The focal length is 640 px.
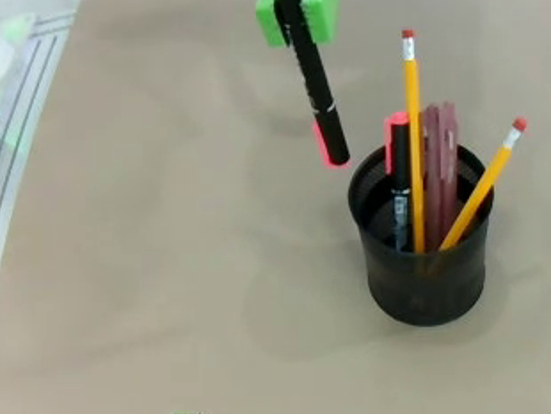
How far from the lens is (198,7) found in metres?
0.67

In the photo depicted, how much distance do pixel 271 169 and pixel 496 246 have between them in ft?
0.62

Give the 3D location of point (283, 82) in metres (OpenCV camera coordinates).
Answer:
(0.006, -0.112, 0.575)

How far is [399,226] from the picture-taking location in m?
0.40

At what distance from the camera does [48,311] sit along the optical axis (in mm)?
494

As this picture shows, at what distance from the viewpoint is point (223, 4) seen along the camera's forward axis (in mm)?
663

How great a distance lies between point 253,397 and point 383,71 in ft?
0.99

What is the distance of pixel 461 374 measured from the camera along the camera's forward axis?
0.39 meters

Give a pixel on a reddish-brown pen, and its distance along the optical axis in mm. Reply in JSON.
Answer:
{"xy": [436, 166], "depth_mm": 369}

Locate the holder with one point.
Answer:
[425, 253]

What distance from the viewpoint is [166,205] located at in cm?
52.6

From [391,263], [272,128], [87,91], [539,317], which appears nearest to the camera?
[391,263]

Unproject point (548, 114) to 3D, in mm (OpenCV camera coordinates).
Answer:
(220, -78, 492)

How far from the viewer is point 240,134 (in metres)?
0.55

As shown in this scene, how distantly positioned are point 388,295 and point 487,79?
0.763ft

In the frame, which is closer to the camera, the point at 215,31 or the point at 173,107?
the point at 173,107

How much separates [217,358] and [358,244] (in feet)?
0.42

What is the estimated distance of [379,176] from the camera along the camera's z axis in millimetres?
387

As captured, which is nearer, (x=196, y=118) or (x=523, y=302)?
(x=523, y=302)
